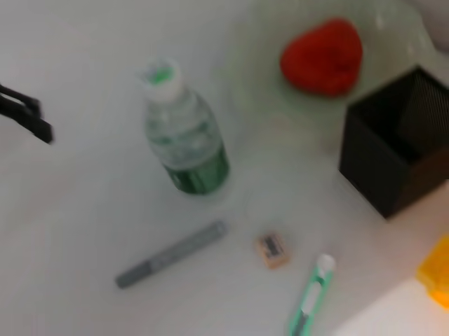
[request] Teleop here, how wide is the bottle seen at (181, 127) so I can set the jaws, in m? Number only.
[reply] 0.056
